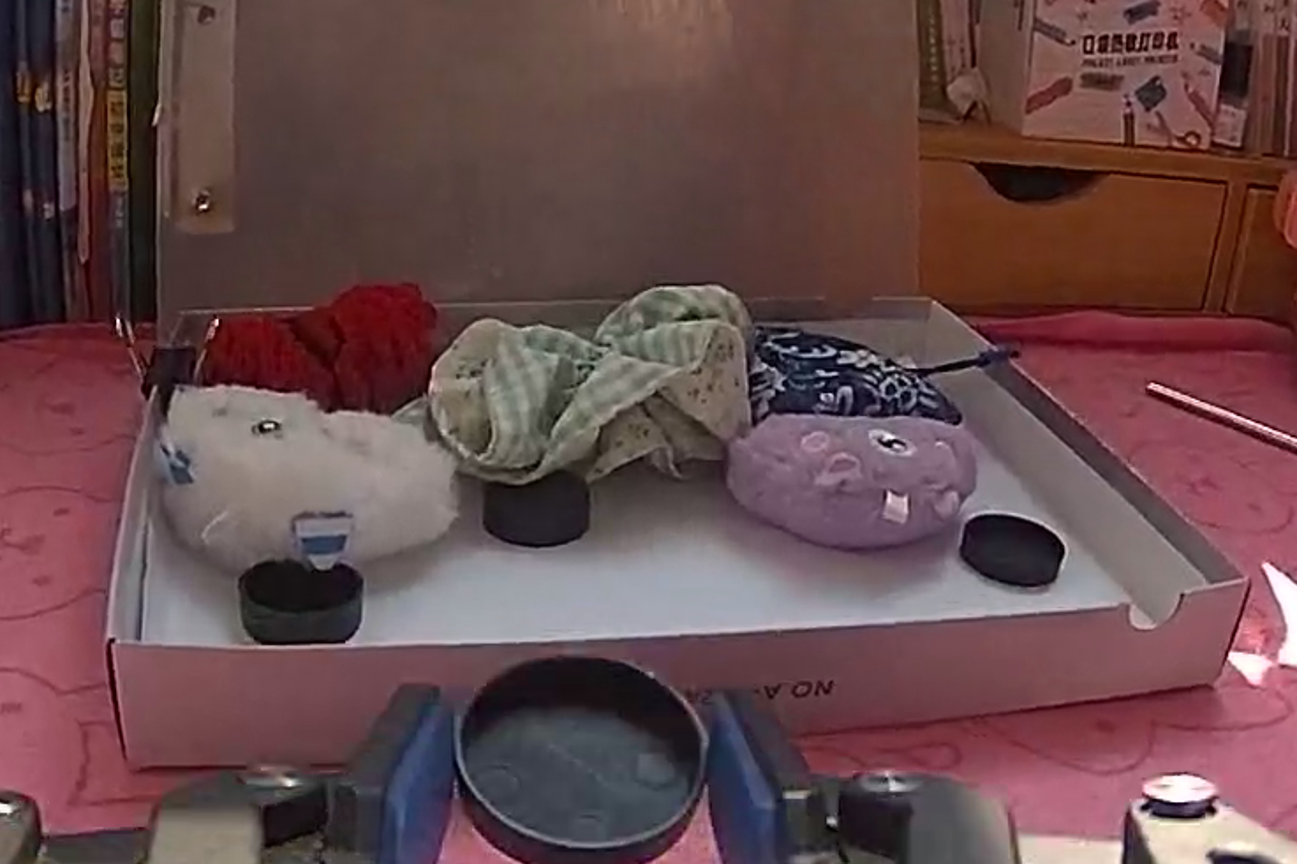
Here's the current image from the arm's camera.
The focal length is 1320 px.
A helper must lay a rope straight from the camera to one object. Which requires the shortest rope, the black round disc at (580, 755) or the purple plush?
The black round disc.
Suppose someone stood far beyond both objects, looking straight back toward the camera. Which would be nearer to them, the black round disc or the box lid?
The box lid.
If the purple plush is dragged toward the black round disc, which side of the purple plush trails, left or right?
Right.
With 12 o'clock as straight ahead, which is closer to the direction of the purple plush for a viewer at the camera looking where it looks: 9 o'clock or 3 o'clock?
3 o'clock.
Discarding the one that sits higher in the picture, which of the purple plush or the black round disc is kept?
The black round disc.
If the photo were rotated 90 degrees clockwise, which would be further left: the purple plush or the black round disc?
The black round disc.
